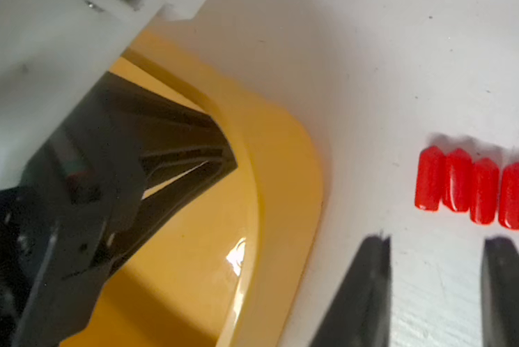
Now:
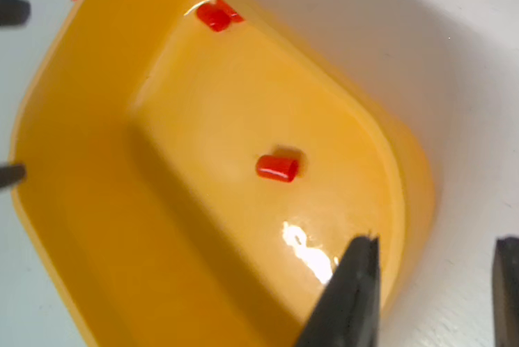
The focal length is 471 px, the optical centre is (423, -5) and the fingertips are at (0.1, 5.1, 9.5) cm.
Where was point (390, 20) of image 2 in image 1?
[256, 4]
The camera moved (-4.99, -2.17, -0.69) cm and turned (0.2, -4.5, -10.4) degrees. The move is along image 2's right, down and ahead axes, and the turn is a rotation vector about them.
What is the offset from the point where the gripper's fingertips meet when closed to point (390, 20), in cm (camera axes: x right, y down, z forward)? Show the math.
Match in image 1: (256, 4)
Lens distortion: small
Without the rotation = (256, 4) rotated by (-0.2, 4.5, 10.4) degrees = (297, -21)
Shift in x = 297 - 390 = -93 px
Pixels from centre = 297 - 423 = -126 px
Depth = (focal length * move right - pixels from centre * move ahead) / shift = (471 * (-4.99) - (-126) * (-0.69)) / (-93) = (-2350.29 - 86.94) / (-93) = -2437.23 / (-93) = 26.2 cm
Right of the camera = (x - centre x) * depth / focal length = (390 - 423) * 26.2 / 471 = -1.8 cm
Down from the camera = (y - centre y) * depth / focal length = (20 - (-5)) * 26.2 / 471 = 1.4 cm
Offset = (right, down, depth) - fingertips = (-1.8, 1.4, 26.2) - (0.1, 5.1, 9.5) = (-1.9, -3.7, 16.7) cm
Would the fingertips close on that exact spot? no
